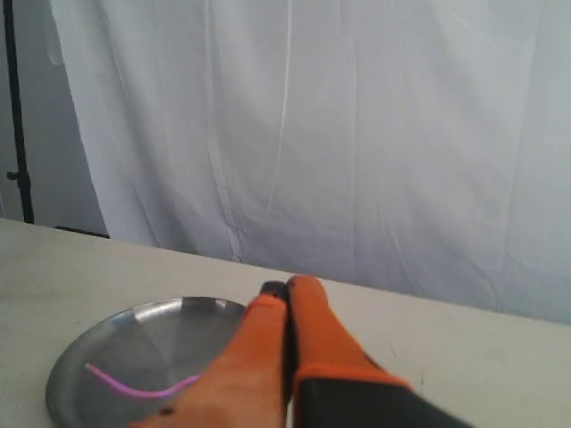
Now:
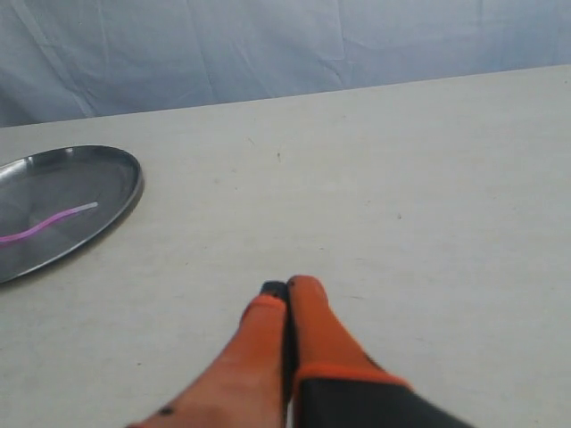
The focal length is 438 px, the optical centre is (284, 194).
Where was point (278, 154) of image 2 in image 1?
[421, 381]
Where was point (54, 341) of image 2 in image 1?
out of view
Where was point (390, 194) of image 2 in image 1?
out of view
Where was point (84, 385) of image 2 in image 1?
out of view
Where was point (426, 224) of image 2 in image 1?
out of view
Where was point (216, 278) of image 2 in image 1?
out of view
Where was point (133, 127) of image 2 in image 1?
hidden
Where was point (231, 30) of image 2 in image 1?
[389, 216]
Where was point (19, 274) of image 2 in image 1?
out of view
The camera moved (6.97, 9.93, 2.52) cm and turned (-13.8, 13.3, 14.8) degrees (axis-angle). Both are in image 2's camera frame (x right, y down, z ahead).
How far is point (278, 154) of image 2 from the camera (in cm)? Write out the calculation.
In image 1: (421, 381)
Lens distortion: small
With the camera's turn undone = (421, 381) rotated by (13.8, -13.3, -14.8) degrees = (336, 237)
Shift in y = 237 - 154 = 83 px
Pixels from centre = 237 - 194 = 43 px
Depth = (focal length * move down - pixels from centre * move ahead) / shift = (438 * 9.93 - 43 * 2.52) / 83 = (4349.34 - 108.36) / 83 = 4240.98 / 83 = 51.1 cm
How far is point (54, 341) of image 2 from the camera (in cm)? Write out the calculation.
In image 1: out of view, so can't triangulate
Depth ~ 34.0 cm
